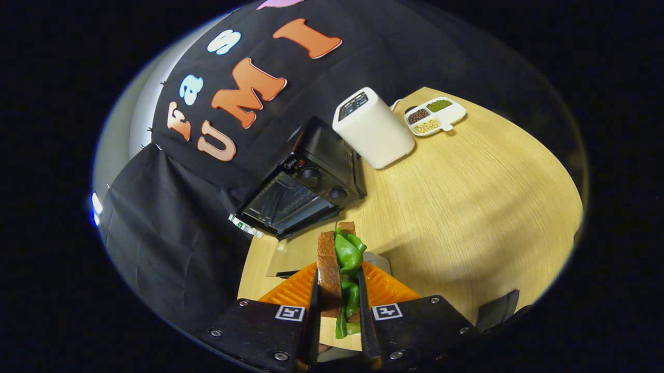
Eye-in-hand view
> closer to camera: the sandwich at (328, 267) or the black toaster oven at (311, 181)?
The sandwich.
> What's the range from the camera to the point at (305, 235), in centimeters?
~44.9 cm.
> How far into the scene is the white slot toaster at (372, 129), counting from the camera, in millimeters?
~293 mm.
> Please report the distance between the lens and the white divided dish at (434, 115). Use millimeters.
~317 mm.
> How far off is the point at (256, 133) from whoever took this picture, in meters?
~0.727 m.
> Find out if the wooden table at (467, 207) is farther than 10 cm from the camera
Yes.
